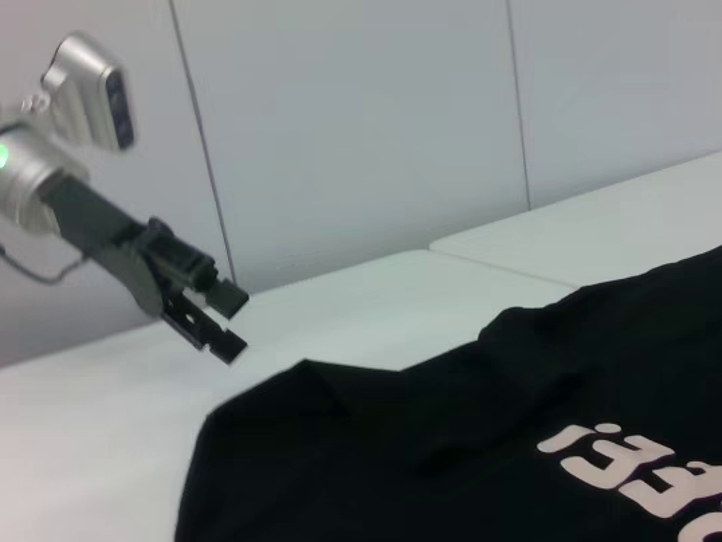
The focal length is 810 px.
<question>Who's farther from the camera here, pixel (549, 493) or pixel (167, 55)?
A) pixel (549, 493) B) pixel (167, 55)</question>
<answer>B)</answer>
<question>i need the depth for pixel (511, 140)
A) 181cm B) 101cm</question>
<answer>B)</answer>
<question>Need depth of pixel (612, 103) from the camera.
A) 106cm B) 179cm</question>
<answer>A)</answer>
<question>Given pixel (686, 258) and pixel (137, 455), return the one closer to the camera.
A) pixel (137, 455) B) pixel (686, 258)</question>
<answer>A)</answer>
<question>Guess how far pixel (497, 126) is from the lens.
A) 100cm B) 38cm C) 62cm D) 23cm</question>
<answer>A)</answer>
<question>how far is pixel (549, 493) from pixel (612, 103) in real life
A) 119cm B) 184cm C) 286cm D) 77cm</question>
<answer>D)</answer>
